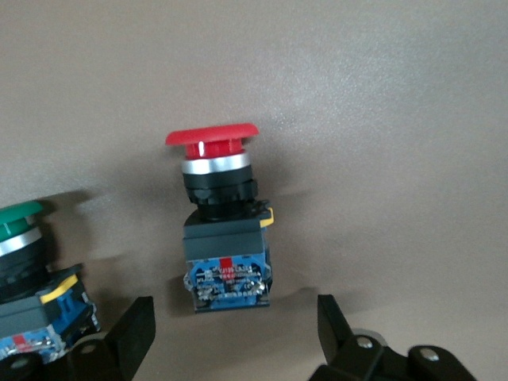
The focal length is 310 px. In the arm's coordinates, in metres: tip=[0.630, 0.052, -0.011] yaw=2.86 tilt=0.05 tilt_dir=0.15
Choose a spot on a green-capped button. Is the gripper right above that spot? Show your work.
Green-capped button: at (14, 225)
Where the gripper would land: (235, 303)
Gap right in the picture ≈ -0.096 m
Gap up in the picture ≈ 0.049 m
Picture right, in the arm's axes = (cos(yaw), sin(yaw)) = (cos(2.86), sin(2.86)) = (-0.961, 0.278)
Picture up, in the arm's axes = (-sin(yaw), cos(yaw)) = (-0.278, -0.961)
Move = gap right · picture right + gap up · picture up = -0.096 · (-0.961, 0.278) + 0.049 · (-0.278, -0.961) = (0.079, -0.074) m
Goal = tip + move = (0.630, 0.052) + (0.079, -0.074) = (0.709, -0.022) m
Length of the move = √(0.079² + (-0.074)²) = 0.108 m
Lined up (within 0.02 m)? 0.108 ≥ 0.02, so no
